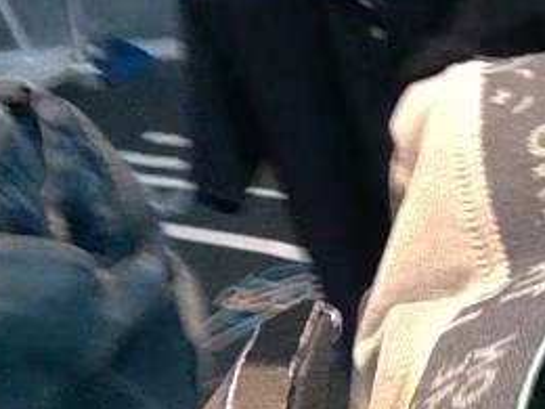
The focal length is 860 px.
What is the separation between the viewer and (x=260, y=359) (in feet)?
0.302

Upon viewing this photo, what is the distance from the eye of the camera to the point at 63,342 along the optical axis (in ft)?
1.605

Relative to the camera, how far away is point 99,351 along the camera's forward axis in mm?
512

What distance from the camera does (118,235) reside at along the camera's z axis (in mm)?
598

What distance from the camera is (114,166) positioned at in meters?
0.628

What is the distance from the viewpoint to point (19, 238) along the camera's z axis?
1.626ft

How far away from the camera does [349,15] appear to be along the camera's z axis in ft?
2.523

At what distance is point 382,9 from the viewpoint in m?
0.765
